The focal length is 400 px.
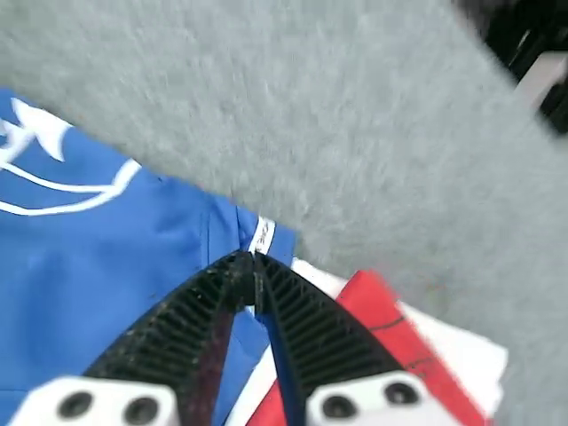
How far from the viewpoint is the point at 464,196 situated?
29.1 centimetres

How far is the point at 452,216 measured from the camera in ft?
0.944

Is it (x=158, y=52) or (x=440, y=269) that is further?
(x=440, y=269)

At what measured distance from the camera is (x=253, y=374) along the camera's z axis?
23.5 centimetres

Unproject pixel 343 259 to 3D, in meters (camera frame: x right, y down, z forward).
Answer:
(0.043, 0.034, 0.266)

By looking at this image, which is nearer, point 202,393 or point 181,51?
point 202,393

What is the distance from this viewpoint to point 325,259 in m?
0.262

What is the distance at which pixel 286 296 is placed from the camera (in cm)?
11.1

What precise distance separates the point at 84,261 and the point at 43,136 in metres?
0.072

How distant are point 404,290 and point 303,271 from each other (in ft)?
0.267

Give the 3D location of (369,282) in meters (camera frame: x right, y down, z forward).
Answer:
(0.053, 0.044, 0.236)

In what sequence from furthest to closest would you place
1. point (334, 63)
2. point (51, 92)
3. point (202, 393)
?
point (334, 63) → point (51, 92) → point (202, 393)

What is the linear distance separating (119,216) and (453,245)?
223mm

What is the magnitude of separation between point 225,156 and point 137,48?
0.264ft

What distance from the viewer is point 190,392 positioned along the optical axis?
0.260 feet

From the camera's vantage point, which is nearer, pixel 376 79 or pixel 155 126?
pixel 155 126

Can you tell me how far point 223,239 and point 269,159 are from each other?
61 millimetres

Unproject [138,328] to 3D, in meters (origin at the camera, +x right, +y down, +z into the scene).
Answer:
(-0.033, 0.028, 0.095)

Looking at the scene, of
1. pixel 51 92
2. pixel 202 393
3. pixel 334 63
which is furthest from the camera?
pixel 334 63

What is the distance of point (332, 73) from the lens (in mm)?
268

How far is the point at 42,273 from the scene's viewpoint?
0.722 feet

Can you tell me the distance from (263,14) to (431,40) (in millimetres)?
123

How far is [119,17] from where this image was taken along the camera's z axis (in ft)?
0.773
